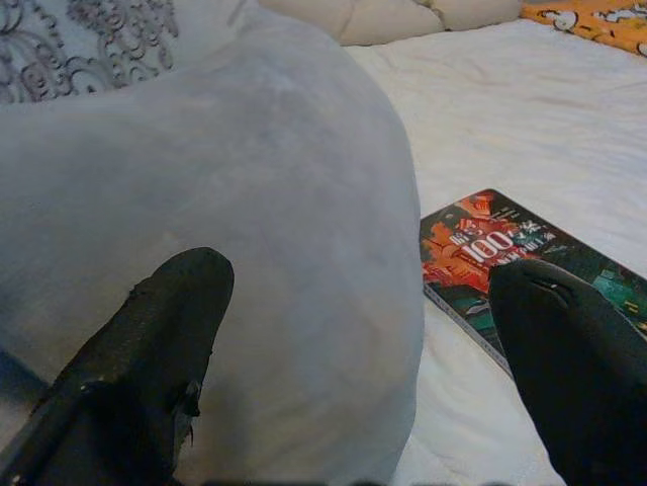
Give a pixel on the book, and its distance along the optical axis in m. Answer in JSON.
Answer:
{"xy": [505, 254], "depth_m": 0.374}

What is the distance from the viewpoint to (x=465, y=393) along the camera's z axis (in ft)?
0.935

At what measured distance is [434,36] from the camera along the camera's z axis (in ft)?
3.422

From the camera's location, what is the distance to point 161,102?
0.167 metres

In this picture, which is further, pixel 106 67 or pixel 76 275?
pixel 106 67

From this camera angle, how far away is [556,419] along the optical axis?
0.075 meters

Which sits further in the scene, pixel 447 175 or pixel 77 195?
pixel 447 175

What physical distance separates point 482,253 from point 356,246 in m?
0.224

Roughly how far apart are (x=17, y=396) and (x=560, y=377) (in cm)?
16.3

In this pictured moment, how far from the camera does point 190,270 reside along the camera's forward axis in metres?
0.086

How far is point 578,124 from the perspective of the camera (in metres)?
0.604

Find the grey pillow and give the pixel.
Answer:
(233, 254)

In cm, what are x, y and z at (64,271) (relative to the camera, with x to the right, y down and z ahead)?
(-8.1, 0.8, 12.6)

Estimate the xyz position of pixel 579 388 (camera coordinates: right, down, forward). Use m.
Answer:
(0.043, 0.024, 0.070)

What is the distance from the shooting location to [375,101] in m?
0.305

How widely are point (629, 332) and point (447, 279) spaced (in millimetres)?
295

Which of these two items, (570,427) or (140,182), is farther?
(140,182)

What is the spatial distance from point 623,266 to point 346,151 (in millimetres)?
281

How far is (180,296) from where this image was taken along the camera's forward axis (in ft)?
0.252
